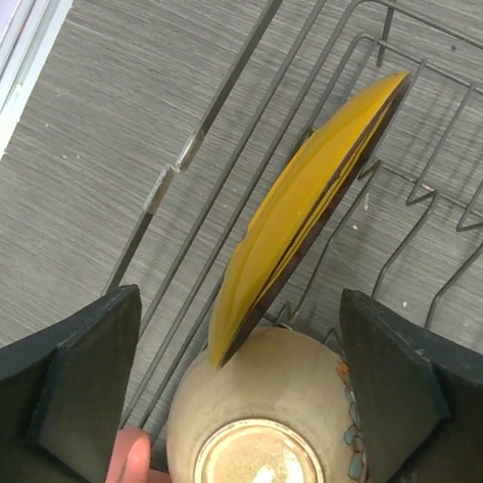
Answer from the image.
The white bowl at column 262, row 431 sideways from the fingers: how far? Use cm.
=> right: 1.1 cm
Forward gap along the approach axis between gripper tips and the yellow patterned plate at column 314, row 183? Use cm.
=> 2.1 cm
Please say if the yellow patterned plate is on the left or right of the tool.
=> right
